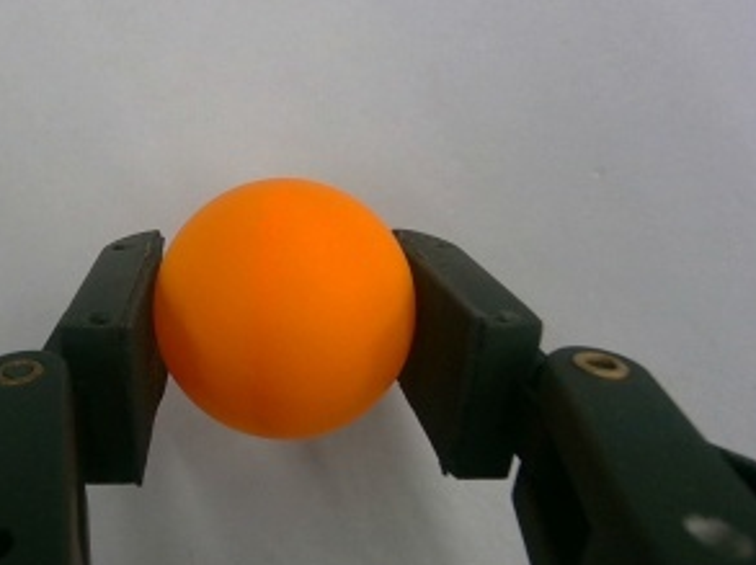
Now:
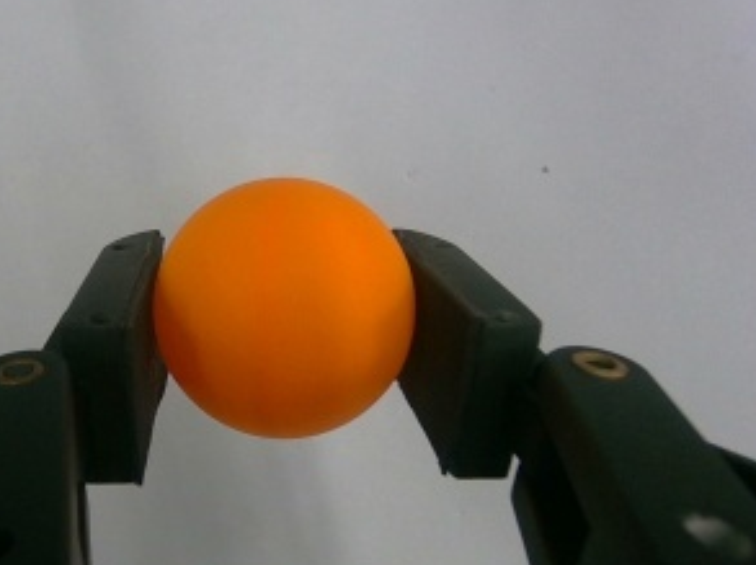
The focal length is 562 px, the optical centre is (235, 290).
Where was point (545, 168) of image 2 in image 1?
out of view
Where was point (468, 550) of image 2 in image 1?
[624, 220]
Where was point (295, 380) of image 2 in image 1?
moved
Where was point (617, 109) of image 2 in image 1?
out of view
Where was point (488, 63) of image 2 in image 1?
out of view
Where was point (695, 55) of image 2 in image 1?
out of view
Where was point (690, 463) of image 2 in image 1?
on the gripper
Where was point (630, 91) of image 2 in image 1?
out of view
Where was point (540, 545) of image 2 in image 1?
on the gripper
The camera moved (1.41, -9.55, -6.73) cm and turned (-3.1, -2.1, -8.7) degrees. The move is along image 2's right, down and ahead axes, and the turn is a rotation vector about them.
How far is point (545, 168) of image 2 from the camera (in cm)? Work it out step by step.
Match in image 1: out of view, so can't triangulate
Depth by eye ≈ 19.5 cm
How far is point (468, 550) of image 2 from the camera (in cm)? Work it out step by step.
Match in image 1: (624, 220)
Lens distortion: small
Corrected for the turn = (624, 220) rotated by (3.1, 2.1, 8.7) degrees = (666, 250)
Parallax in y = 250 − 550 = -300 px
Pixels from centre = 250 − 290 = -40 px
Depth = (focal length × move down − pixels from centre × move ahead) / parallax = (562 × (-9.55) − (-40) × (-6.73)) / (-300) = (-5367.1 − 269.2) / (-300) = -5636.3 / (-300) = 18.8 cm
